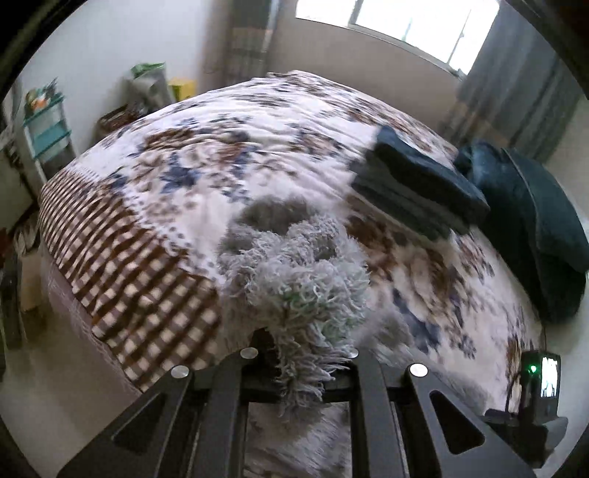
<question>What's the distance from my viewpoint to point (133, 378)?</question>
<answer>The depth is 19.3 centimetres.</answer>
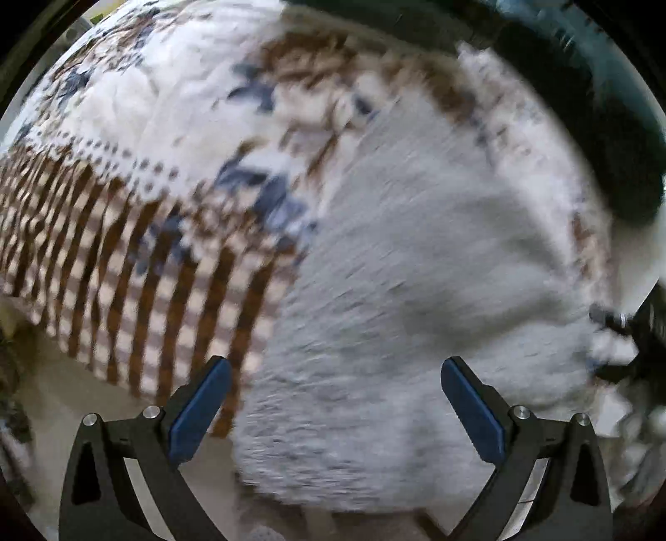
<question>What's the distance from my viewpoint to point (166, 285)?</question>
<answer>The depth is 18.2 centimetres.</answer>
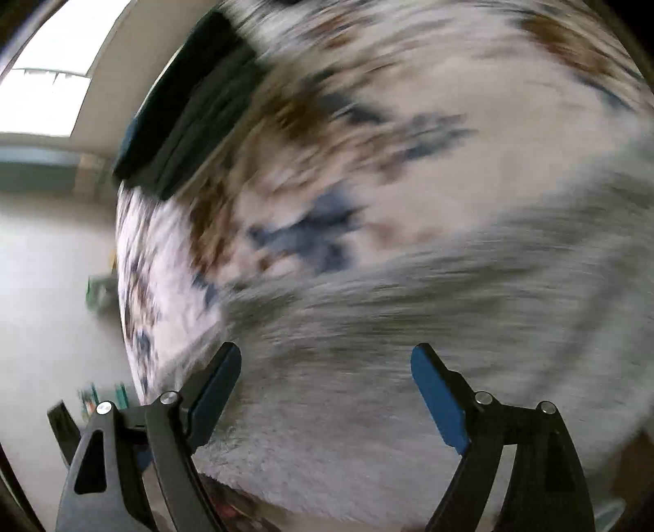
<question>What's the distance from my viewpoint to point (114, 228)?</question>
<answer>The depth is 155.2 centimetres.</answer>
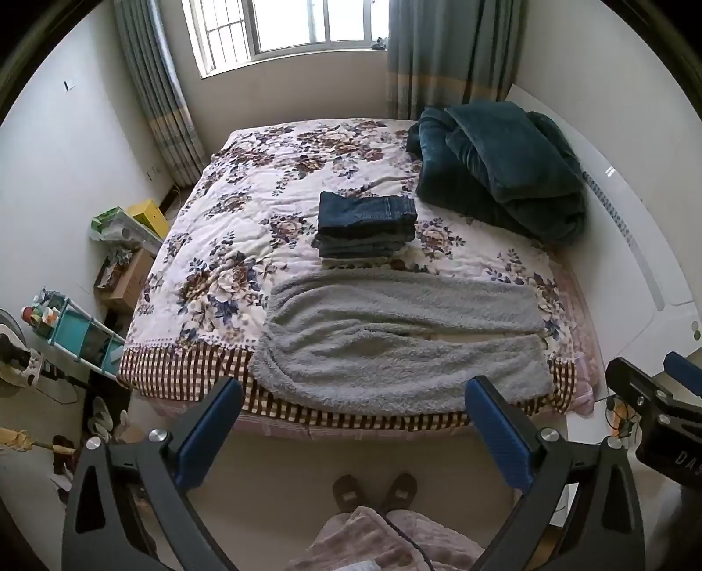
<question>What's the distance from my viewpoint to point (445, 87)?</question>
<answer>The depth is 128.6 centimetres.</answer>
